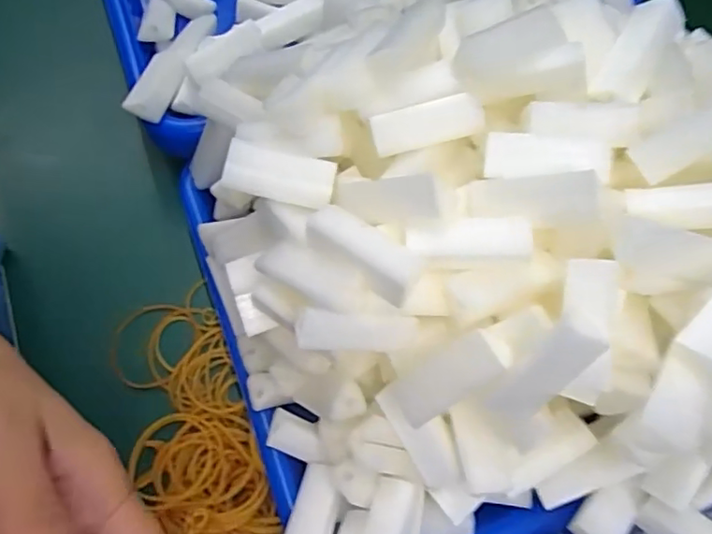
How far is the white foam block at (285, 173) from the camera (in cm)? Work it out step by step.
Edges: (225, 161), (333, 188)
Actual size ≈ 4.6 cm
Size in pixels = sqrt((333 - 225)^2 + (188 - 161)^2) = 111 px
Focal length ≈ 570 px
Distance from the camera = focal length * actual size / size in pixels = 570 * 4.6 / 111 = 23.6 cm
